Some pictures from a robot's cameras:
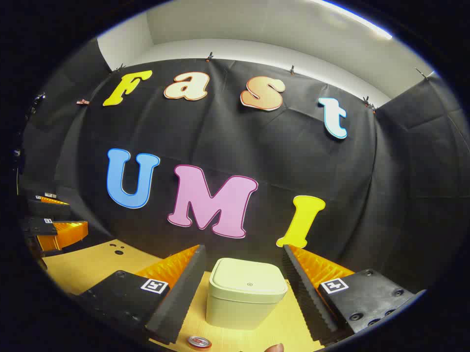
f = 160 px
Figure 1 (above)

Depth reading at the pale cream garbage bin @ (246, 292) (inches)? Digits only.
10.9
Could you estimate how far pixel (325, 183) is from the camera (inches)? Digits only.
24.7
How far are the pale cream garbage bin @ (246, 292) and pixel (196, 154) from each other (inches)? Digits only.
23.3
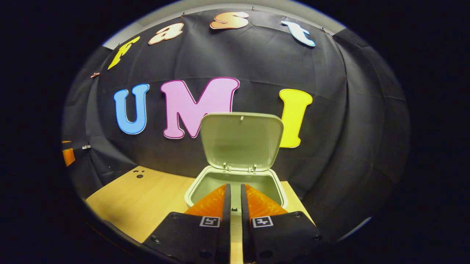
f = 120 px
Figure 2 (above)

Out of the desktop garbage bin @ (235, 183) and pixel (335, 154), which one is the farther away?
pixel (335, 154)
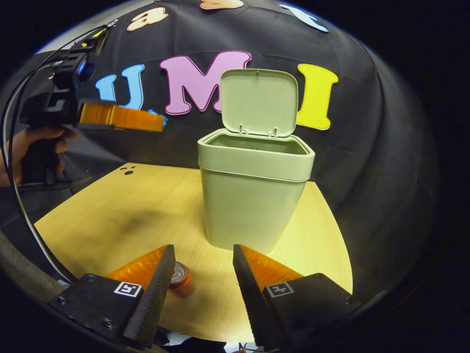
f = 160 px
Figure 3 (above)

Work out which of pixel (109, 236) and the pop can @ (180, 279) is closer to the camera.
pop can @ (180, 279)
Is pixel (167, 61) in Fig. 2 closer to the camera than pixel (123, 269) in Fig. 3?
nope
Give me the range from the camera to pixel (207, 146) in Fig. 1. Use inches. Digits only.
25.6
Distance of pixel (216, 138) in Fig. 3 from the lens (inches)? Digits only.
14.1
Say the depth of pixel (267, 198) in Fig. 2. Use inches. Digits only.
4.2
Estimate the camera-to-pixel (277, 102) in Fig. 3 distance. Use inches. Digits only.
13.6
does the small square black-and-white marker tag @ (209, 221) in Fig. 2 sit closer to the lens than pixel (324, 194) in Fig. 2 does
yep
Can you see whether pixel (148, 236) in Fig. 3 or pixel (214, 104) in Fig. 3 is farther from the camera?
pixel (214, 104) in Fig. 3
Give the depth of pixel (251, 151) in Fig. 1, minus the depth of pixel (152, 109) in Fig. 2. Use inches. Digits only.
7.6
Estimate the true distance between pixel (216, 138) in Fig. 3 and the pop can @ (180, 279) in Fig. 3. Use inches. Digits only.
13.1
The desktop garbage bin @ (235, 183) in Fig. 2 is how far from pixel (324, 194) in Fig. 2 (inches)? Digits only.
23.8
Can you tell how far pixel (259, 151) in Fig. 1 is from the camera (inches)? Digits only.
25.4
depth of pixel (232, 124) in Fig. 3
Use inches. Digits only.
16.0
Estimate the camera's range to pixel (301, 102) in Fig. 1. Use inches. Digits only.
26.6
